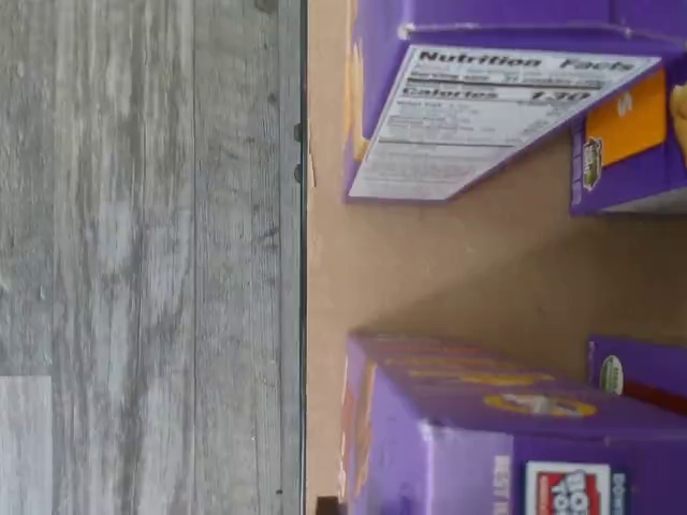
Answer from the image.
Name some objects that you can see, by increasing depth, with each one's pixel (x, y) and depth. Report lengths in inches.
purple cracker box: [430, 427], 3.9 in
purple cracker box: [441, 94], 5.0 in
purple cracker box: [630, 151], 9.6 in
purple cracker box: [645, 371], 9.7 in

